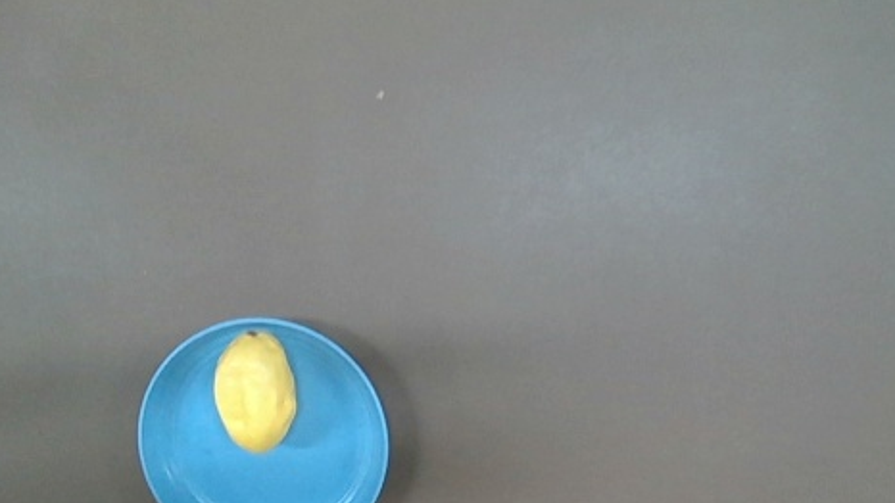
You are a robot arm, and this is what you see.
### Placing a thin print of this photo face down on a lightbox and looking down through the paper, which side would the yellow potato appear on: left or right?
right

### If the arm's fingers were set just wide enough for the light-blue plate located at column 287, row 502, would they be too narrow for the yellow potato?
no

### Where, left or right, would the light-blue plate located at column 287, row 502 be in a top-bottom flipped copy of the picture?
left

